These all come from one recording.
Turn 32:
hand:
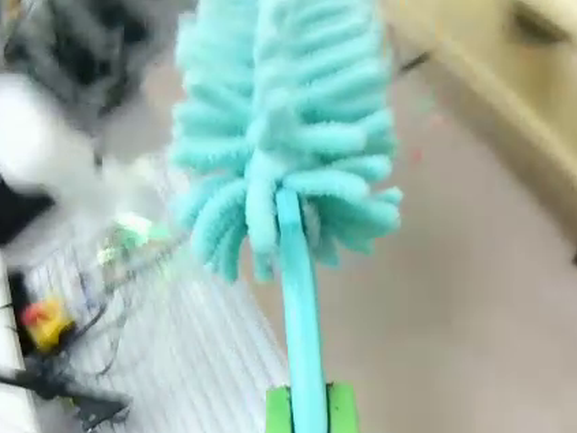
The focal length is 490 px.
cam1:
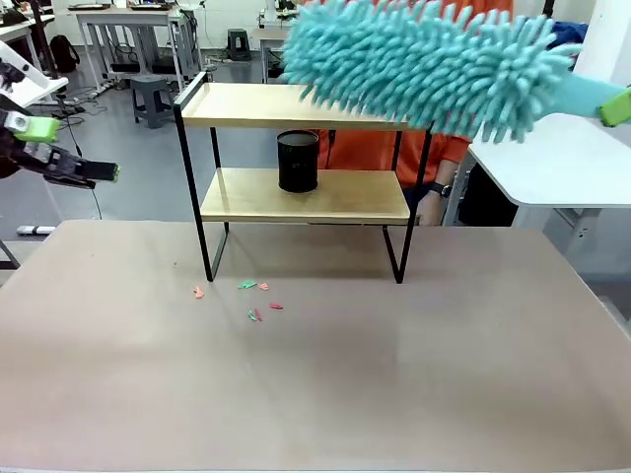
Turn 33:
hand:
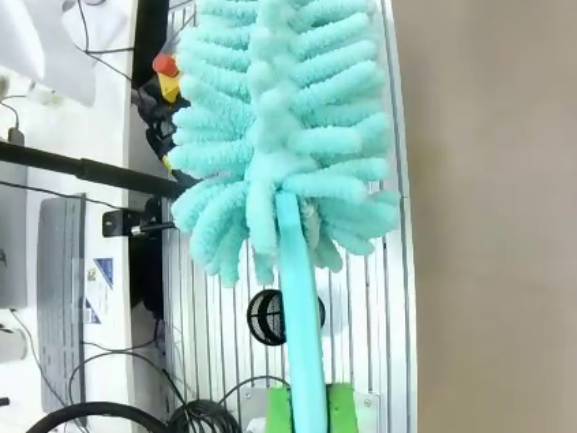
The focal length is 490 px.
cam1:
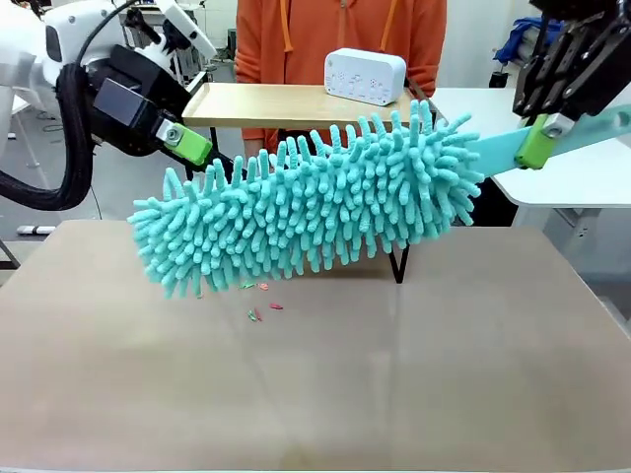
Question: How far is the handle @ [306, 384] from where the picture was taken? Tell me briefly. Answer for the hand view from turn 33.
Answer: Somewhere near 12.1 centimeters.

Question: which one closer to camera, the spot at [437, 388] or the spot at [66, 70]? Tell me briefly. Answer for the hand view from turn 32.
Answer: The spot at [437, 388] is closest.

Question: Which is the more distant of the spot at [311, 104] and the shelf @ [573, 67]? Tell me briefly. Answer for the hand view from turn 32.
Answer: That would be the shelf @ [573, 67].

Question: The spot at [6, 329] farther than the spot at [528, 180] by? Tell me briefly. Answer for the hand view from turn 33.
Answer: The gap is 39.7 centimeters.

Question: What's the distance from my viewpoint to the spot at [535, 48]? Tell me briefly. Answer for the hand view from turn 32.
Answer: Close to 49.7 centimeters.

